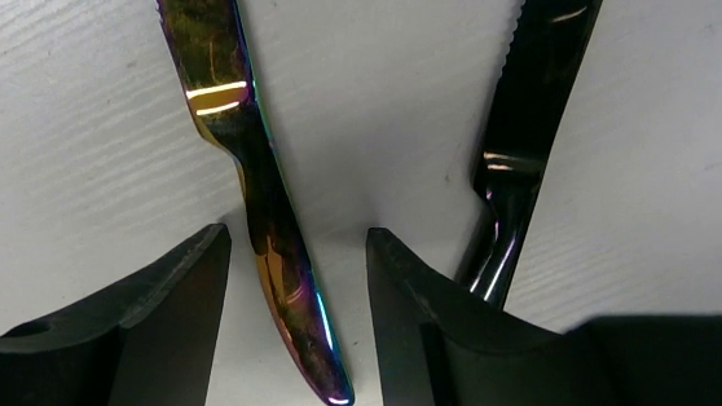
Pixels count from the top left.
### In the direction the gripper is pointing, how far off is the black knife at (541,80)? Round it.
Around 2 cm

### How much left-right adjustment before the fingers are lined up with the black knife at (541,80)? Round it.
6 cm right

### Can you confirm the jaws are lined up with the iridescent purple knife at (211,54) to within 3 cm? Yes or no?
No

